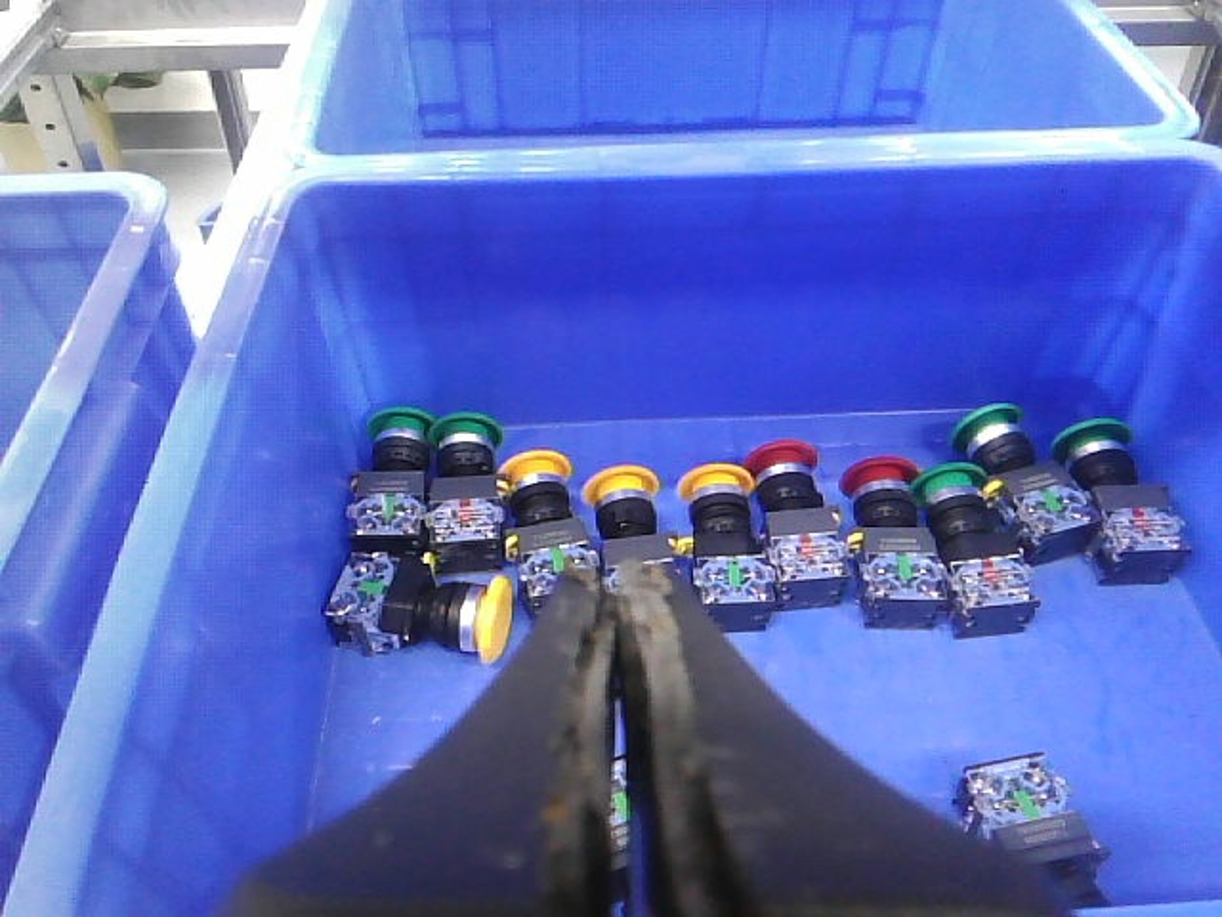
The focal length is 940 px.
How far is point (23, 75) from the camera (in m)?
0.909
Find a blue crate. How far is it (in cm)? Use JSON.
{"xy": [760, 291], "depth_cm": 45.3}
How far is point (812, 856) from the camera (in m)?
0.058
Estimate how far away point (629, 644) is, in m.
0.105
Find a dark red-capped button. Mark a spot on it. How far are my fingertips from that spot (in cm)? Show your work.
Where the fingertips would meet: at (609, 686), depth ≈ 11.6 cm
Dark red-capped button: at (884, 467), depth ≈ 45.9 cm
Ahead = object depth − fingertip depth = 45.9 − 11.6 = 34.3 cm
Right of the fingertips ≈ 13.3 cm
Down from the fingertips ≈ -1.0 cm
Total distance = √(ahead² + right² + down²) = √(34.3² + 13.3² + (-1.0)²) = 36.8 cm
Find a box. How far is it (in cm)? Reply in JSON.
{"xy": [422, 75], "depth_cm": 66.0}
